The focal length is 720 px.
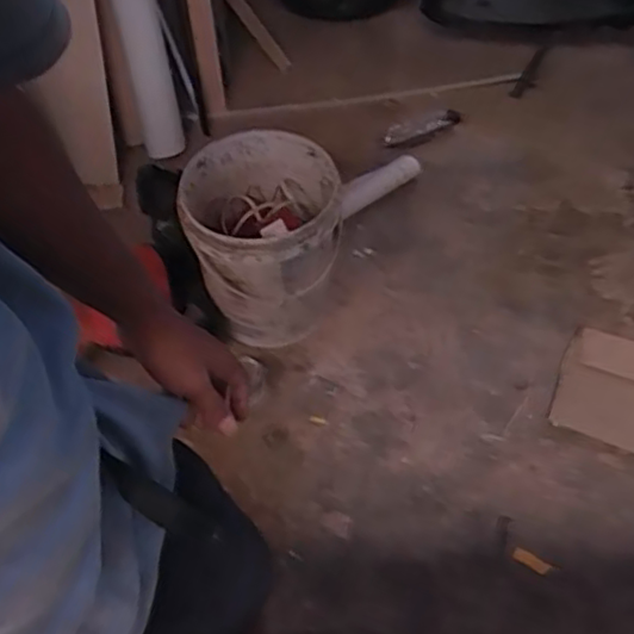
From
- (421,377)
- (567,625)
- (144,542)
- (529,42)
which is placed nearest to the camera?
(144,542)

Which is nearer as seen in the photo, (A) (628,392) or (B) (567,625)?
(B) (567,625)

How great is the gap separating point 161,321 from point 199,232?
762mm

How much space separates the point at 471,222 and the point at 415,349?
1.227 ft

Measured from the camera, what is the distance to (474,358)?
1566mm

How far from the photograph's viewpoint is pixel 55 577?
14.05 inches

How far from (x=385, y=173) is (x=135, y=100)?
667mm

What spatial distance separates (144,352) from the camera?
568 mm

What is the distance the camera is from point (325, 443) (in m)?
1.439

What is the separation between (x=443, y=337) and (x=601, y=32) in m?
0.987

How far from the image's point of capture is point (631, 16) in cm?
182.5

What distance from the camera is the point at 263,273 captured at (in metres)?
1.384

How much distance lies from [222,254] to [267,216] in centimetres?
16.2

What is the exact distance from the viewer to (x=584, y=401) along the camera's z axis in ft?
4.900

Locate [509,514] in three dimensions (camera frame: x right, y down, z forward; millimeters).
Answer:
(339, 351, 1351)

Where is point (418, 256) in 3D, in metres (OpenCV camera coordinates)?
(0.231, -0.141, 1.709)

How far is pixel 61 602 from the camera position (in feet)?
1.209

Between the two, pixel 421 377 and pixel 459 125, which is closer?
pixel 421 377

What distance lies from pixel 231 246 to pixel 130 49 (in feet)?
2.632

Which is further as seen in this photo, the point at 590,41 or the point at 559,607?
the point at 590,41

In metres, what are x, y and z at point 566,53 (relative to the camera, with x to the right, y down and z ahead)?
(0.710, -0.761, 2.159)

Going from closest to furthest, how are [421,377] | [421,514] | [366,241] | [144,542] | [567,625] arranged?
[144,542] → [567,625] → [421,514] → [421,377] → [366,241]

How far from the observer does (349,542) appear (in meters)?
1.324
